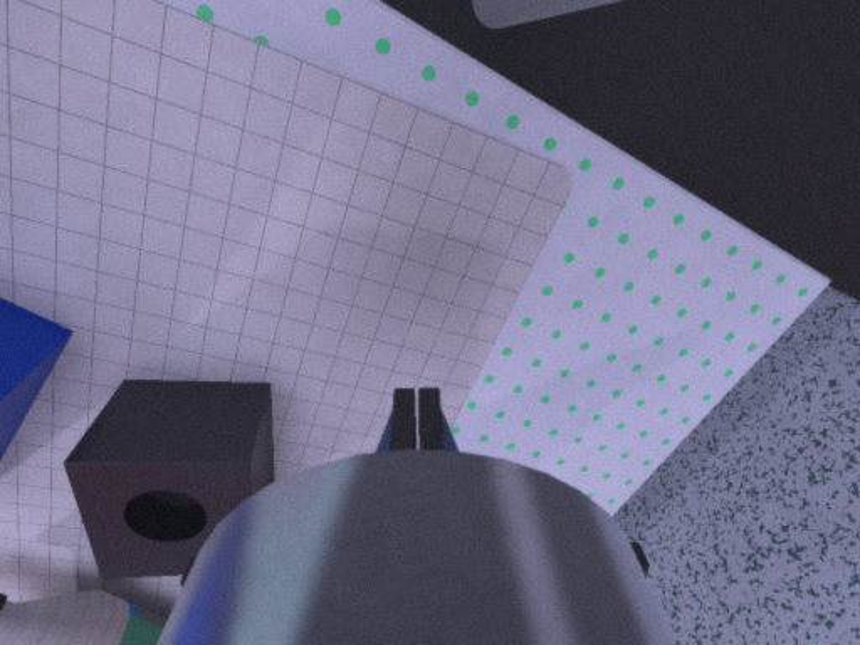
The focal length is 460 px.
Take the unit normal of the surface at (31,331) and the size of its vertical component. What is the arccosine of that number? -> around 90 degrees
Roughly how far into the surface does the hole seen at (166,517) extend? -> around 20mm
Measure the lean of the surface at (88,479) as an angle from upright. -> around 90 degrees
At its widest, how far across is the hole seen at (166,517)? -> around 35mm
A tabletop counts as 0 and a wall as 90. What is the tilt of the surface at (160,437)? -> around 90 degrees
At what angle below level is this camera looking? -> around 60 degrees
